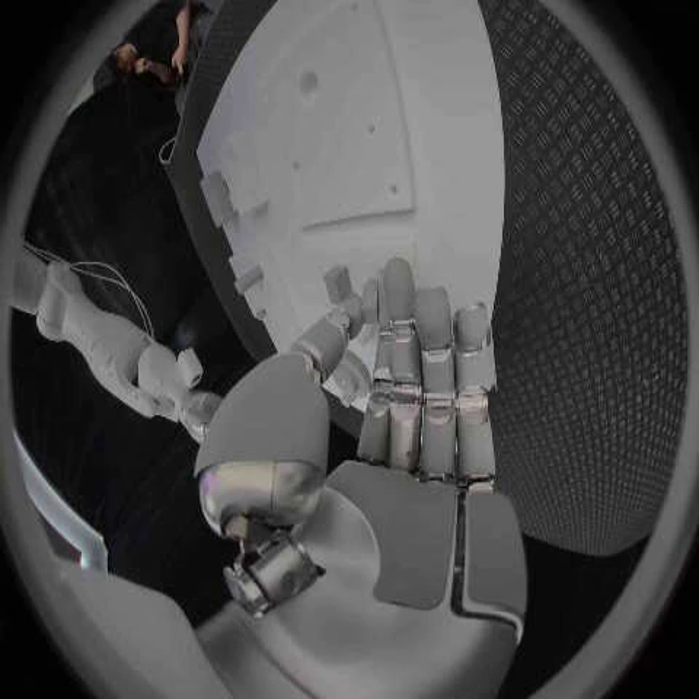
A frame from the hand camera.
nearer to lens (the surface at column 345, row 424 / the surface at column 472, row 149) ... The surface at column 472, row 149.
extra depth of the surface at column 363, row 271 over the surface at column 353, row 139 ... 5.3 cm.
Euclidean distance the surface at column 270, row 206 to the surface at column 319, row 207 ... 7.3 cm.
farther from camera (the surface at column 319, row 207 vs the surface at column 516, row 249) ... The surface at column 319, row 207.
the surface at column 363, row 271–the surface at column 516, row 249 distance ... 10.3 cm.
